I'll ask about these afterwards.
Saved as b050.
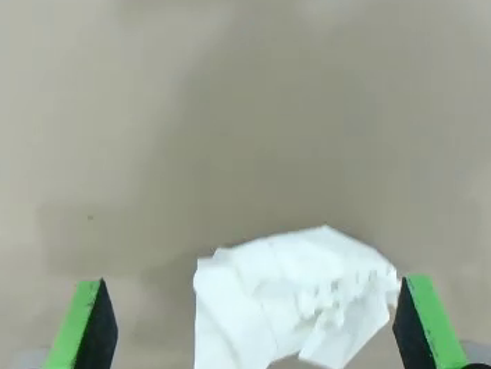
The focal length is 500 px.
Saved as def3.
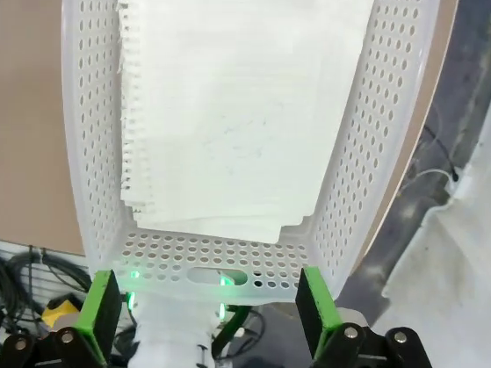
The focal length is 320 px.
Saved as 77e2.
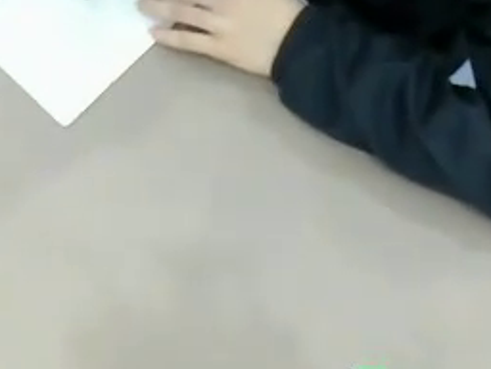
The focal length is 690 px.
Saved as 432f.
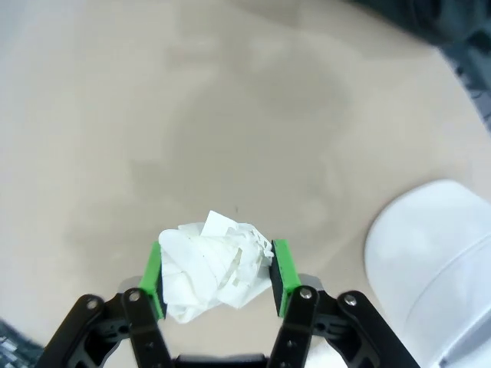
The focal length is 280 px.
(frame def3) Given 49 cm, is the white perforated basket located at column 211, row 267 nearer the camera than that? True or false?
True.
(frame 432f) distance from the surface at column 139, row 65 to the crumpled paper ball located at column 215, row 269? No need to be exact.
Approximately 14 cm.
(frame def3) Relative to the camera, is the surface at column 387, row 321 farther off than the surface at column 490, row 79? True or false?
True.
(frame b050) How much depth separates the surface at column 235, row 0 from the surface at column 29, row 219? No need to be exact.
Approximately 3 cm.
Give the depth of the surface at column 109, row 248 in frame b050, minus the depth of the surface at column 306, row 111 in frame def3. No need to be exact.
-8 cm.
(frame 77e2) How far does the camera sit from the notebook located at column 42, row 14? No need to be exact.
Approximately 59 cm.
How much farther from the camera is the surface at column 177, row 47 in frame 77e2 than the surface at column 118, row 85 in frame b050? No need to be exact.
42 cm.
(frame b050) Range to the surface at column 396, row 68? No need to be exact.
Approximately 15 cm.
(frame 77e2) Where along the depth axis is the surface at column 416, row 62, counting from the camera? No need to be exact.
Approximately 54 cm.
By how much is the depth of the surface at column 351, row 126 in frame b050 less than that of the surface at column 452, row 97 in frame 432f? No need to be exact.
3 cm.
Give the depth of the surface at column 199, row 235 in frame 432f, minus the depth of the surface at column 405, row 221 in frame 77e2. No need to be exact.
-43 cm.
